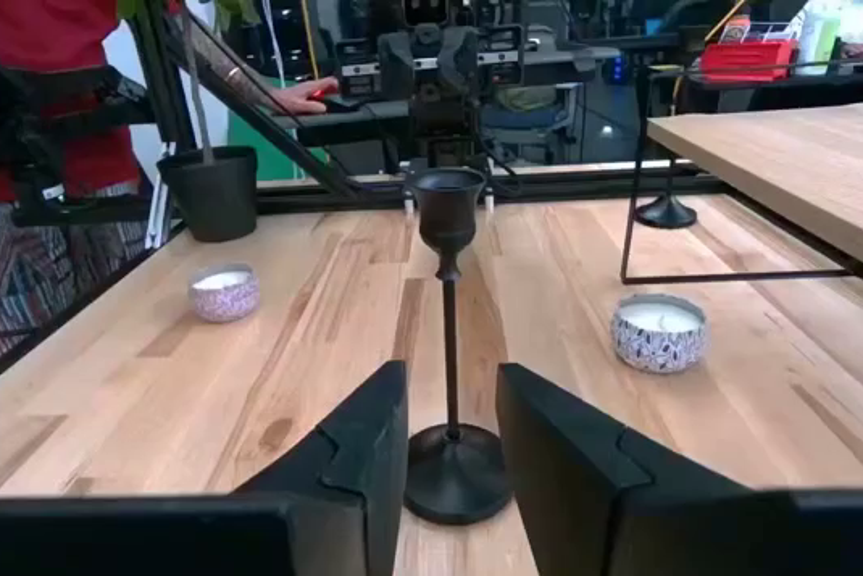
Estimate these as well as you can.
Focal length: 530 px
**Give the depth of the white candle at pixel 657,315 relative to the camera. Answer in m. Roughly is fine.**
about 0.37 meters

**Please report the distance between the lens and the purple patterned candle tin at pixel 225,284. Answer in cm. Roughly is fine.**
about 47 centimeters

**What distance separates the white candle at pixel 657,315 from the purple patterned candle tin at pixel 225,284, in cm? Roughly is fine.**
about 36 centimeters

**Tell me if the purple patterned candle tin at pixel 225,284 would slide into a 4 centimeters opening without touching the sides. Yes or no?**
no

